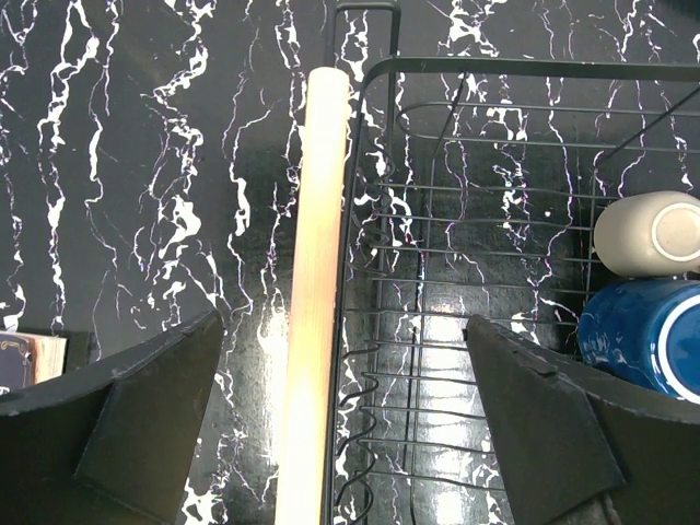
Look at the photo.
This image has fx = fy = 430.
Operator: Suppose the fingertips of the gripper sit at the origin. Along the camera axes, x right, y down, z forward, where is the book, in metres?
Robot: -0.266, 0.058, 0.206
